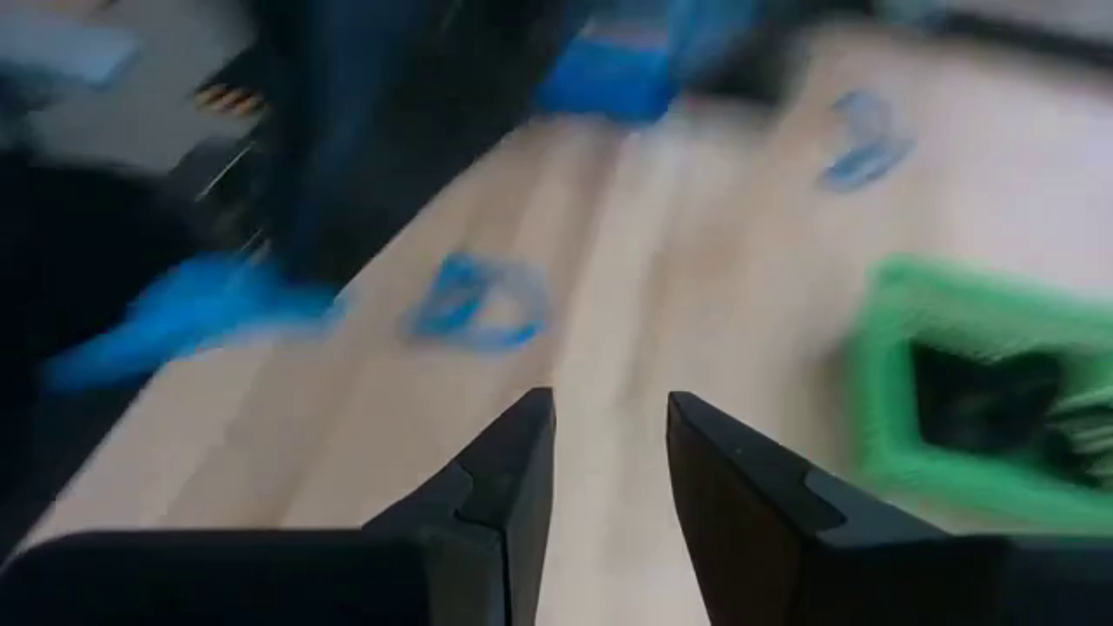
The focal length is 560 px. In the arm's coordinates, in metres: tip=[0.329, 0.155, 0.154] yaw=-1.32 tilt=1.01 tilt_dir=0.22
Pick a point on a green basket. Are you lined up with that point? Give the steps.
Green basket: pixel (986, 319)
Spot straight below the gripper: (567, 587)
Offset right in the picture ≈ 0.221 m
Offset up in the picture ≈ 0.125 m
Picture right, in the arm's axes = (cos(yaw), sin(yaw)) = (cos(-1.32), sin(-1.32)) = (0.248, -0.969)
Picture up, in the arm's axes = (-sin(yaw), cos(yaw)) = (0.969, 0.248)
Move = offset right × picture right + offset up × picture up = 0.221 × (0.248, -0.969) + 0.125 × (0.969, 0.248) = (0.176, -0.183) m
Target = tip + move = (0.329, 0.155) + (0.176, -0.183) = (0.505, -0.028) m
Distance to move = √(0.176² + (-0.183)²) = 0.254 m
Lined up (within 0.02 m)? 0.254 ≥ 0.02, so no
